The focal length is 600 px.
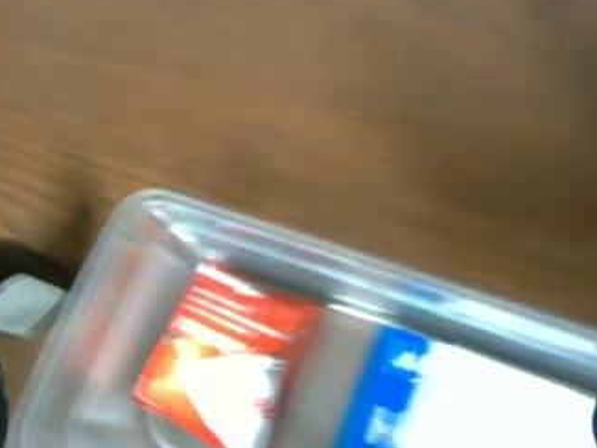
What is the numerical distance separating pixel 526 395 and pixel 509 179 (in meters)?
0.13

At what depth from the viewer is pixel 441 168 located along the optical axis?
0.36 m

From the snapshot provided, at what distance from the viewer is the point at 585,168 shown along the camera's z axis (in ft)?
1.16

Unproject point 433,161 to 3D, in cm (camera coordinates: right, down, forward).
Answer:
(8.4, -3.9, 36.7)

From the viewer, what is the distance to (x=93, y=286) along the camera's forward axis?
0.27 meters

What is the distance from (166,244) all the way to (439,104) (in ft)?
0.64

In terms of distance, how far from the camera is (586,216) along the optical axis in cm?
34.3

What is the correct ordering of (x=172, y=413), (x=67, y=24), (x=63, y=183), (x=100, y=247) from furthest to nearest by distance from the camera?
(x=67, y=24) > (x=63, y=183) > (x=172, y=413) > (x=100, y=247)

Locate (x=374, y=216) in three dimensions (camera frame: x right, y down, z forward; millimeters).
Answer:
(46, -5, 362)

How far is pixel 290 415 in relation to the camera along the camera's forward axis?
333mm

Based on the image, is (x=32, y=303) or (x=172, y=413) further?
(x=32, y=303)

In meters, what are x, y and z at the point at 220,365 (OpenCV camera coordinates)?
(-0.039, 0.070, 0.302)

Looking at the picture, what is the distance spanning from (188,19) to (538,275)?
294 millimetres

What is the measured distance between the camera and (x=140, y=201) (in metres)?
0.28

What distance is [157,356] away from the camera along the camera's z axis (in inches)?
12.08

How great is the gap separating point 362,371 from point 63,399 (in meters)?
0.14

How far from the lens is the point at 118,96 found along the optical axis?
0.42 meters

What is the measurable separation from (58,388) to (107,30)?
28.0 cm

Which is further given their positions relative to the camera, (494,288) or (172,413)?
(494,288)

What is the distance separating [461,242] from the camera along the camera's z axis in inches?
13.76

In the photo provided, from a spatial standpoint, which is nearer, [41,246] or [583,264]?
[583,264]

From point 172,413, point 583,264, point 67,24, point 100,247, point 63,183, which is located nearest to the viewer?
point 100,247
